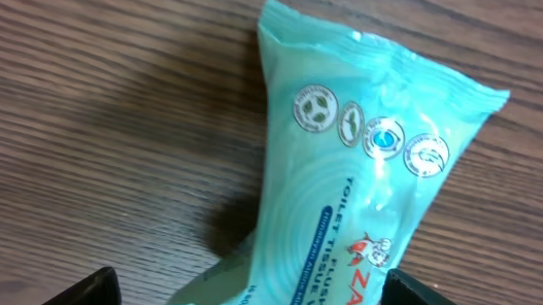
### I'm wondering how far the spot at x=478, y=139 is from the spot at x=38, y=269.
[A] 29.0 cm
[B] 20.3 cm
B

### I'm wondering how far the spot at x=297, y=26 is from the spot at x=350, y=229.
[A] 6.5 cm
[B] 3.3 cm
A

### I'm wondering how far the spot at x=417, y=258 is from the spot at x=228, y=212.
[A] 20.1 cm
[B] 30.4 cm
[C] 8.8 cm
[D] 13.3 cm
C

